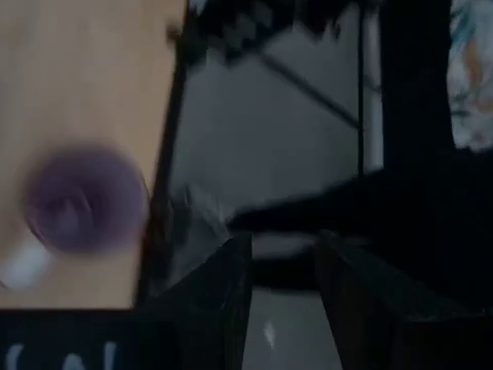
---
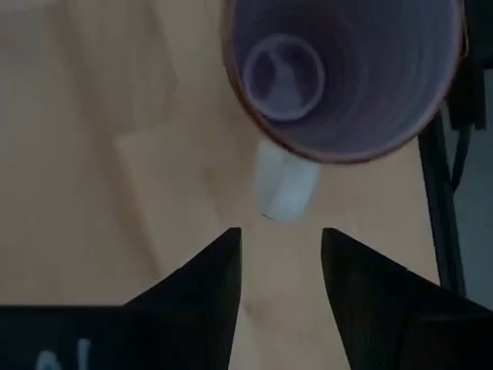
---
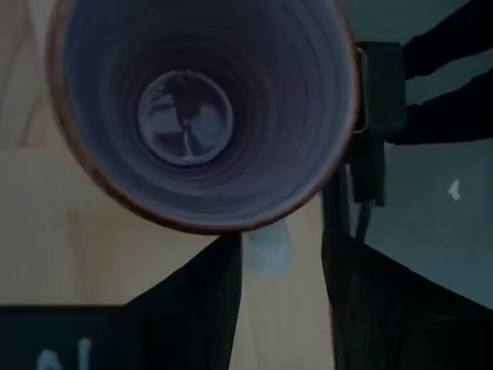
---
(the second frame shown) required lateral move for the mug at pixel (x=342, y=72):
Right.
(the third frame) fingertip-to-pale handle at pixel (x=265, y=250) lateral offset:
Left 5 mm.
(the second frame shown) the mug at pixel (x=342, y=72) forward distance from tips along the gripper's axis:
99 mm.
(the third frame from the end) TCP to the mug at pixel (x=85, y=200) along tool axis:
205 mm.
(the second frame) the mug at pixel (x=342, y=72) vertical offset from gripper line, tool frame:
Up 53 mm.
